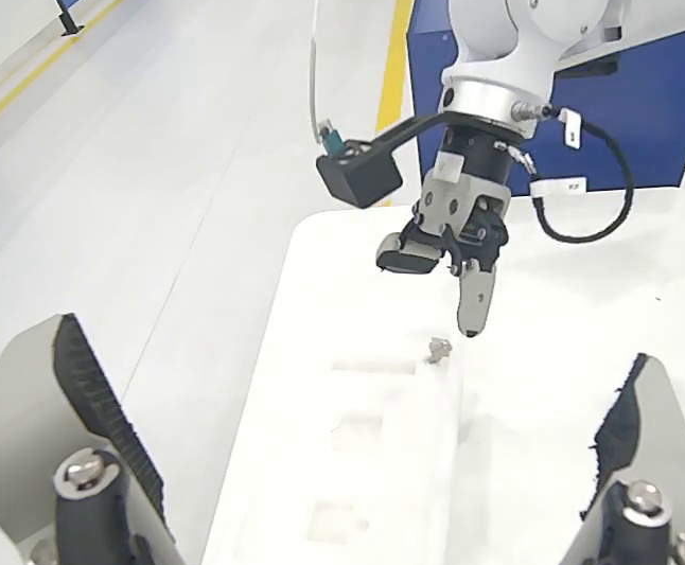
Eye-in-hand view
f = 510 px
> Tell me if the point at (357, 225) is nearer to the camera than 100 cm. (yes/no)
yes
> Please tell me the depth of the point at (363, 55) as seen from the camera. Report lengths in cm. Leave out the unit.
271.9
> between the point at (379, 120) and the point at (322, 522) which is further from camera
point at (379, 120)
